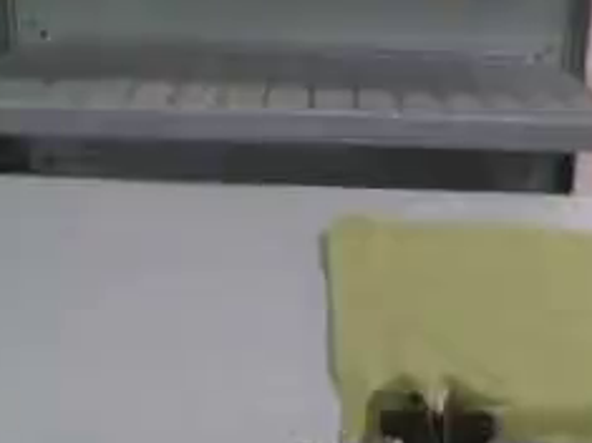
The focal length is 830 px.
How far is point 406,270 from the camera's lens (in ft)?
1.50

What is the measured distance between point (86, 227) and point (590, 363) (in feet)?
0.98

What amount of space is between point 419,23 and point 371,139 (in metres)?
0.39

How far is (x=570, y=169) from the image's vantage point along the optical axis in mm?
1363

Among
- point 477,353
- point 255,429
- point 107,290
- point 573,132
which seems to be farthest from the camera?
point 573,132

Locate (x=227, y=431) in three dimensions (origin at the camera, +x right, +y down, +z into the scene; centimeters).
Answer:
(-2.5, 8.0, 32.2)

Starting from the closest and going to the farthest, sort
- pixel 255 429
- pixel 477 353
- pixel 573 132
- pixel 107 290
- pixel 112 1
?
pixel 255 429
pixel 477 353
pixel 107 290
pixel 573 132
pixel 112 1

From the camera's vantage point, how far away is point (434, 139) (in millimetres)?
1026

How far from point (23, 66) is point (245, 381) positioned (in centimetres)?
95.9

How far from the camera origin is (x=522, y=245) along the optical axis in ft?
1.62

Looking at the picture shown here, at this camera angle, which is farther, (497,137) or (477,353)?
(497,137)

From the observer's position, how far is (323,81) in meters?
1.17

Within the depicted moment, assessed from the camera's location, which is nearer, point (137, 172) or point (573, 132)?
point (573, 132)

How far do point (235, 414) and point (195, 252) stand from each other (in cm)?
16.0

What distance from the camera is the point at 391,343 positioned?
38.1 cm

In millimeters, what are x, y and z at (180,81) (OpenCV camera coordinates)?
(-153, -189, 1147)

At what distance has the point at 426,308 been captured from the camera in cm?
41.6

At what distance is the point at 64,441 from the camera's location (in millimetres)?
316

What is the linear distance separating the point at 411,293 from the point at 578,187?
1103mm

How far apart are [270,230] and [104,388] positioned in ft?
0.61

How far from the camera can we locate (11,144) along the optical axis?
4.533 feet

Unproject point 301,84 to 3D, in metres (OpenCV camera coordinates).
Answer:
(0.010, -0.189, 1.153)

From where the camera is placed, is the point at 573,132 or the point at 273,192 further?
the point at 573,132
